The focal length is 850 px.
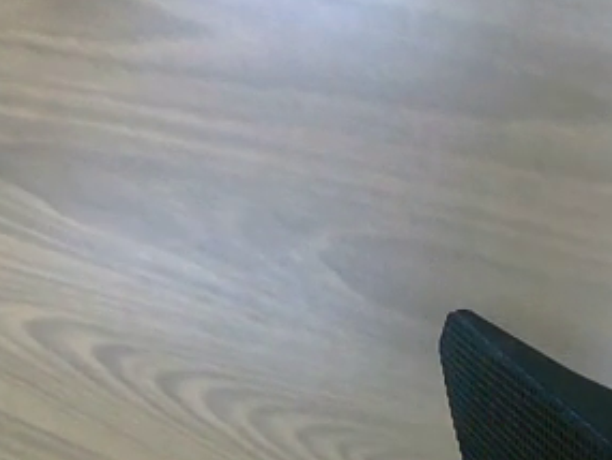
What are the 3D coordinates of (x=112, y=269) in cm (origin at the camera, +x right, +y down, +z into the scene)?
(-7.6, 1.6, 32.8)

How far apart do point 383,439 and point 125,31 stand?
0.17m

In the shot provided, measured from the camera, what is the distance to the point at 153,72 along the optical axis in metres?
0.31

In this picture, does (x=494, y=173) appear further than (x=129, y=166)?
No

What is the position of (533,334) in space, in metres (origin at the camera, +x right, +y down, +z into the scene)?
(0.072, 0.033, 0.278)

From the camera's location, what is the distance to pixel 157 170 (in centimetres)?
31.4

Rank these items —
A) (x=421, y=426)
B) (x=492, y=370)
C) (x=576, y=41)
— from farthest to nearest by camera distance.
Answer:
(x=421, y=426) > (x=576, y=41) > (x=492, y=370)

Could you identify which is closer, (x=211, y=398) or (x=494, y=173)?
(x=494, y=173)

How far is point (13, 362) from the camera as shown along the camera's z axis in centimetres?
35.2

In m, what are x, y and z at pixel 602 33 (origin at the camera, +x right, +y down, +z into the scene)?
(0.087, -0.058, 0.258)

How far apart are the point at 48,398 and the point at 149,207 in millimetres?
98

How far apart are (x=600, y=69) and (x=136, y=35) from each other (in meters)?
0.16

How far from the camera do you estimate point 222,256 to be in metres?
0.31

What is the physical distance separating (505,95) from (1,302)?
0.22 meters

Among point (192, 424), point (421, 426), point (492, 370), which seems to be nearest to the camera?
point (492, 370)

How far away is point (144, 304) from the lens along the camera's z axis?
0.33 m

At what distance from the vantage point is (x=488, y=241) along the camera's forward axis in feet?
0.91

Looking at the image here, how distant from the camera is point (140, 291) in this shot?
1.065 feet

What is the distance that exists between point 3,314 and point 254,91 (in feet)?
0.49

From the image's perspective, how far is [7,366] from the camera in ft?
1.16

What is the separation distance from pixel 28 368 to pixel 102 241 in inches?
2.71

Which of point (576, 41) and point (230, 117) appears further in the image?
point (230, 117)

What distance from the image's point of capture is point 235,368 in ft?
1.04
